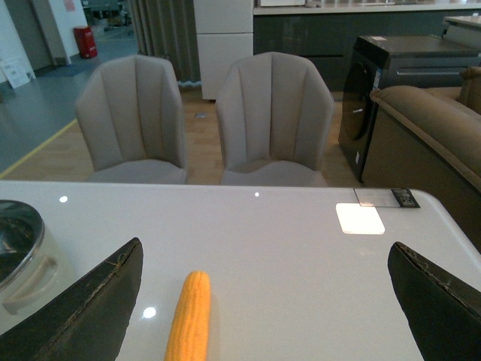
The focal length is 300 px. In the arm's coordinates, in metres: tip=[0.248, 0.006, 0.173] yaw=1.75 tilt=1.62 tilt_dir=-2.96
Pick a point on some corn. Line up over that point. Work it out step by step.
Corn: at (189, 316)
Where the gripper would land: below the picture
Offset right in the picture ≈ -0.084 m
Offset up in the picture ≈ 0.188 m
Picture right, in the arm's axes = (cos(yaw), sin(yaw)) = (cos(1.75), sin(1.75)) = (-0.178, 0.984)
Picture up, in the arm's axes = (-sin(yaw), cos(yaw)) = (-0.984, -0.178)
Move = offset right × picture right + offset up × picture up = -0.084 × (-0.178, 0.984) + 0.188 × (-0.984, -0.178) = (-0.170, -0.116) m
Target = tip + move = (0.248, 0.006) + (-0.170, -0.116) = (0.078, -0.110) m
Distance to move = √((-0.170)² + (-0.116)²) = 0.206 m
Lined up before the move (within 0.02 m)? 0.206 ≥ 0.02, so no
